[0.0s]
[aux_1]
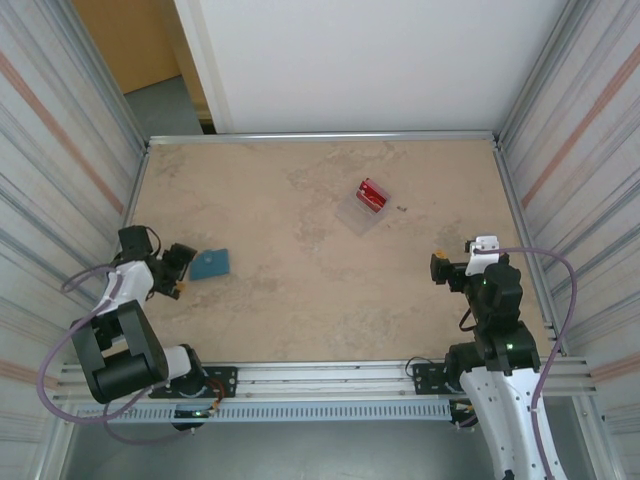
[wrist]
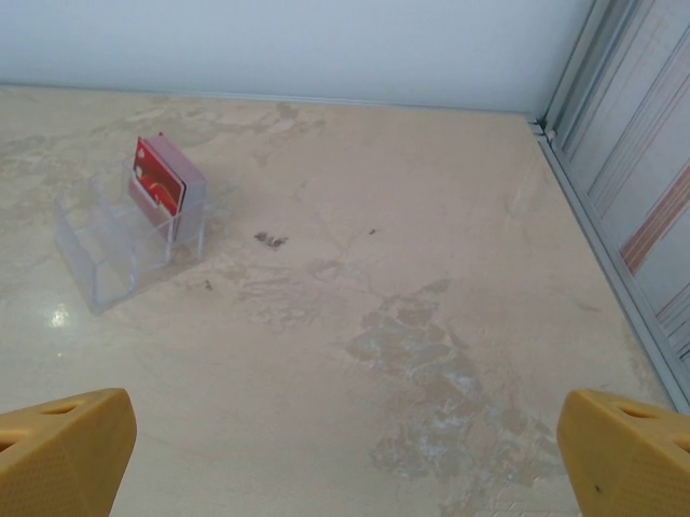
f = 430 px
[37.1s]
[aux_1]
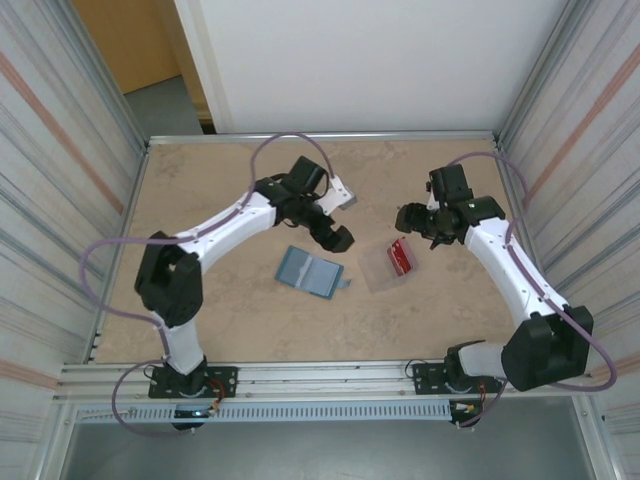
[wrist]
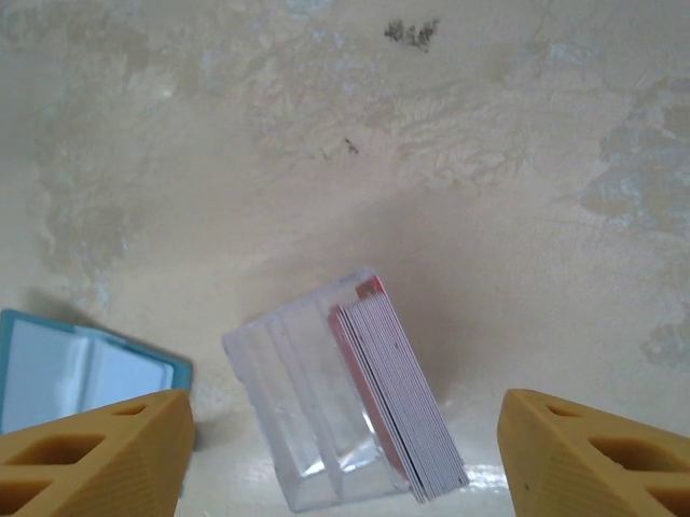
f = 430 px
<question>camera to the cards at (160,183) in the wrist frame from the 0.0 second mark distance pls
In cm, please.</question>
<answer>35.4 cm</answer>
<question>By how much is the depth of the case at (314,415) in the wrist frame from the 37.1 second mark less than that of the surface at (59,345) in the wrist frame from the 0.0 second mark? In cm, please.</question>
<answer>5.2 cm</answer>
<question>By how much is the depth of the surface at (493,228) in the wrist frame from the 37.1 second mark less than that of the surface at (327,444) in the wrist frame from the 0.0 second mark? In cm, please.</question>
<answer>4.6 cm</answer>
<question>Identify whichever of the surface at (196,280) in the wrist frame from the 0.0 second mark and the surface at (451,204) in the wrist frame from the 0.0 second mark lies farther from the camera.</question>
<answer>the surface at (451,204) in the wrist frame from the 0.0 second mark</answer>
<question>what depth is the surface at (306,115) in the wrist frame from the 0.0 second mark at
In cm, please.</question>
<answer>56.5 cm</answer>
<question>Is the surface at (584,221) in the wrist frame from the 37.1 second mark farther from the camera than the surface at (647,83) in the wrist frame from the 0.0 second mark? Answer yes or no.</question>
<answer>no</answer>
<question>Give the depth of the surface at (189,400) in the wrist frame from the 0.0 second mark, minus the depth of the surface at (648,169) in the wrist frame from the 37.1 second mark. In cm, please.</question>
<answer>8.4 cm</answer>
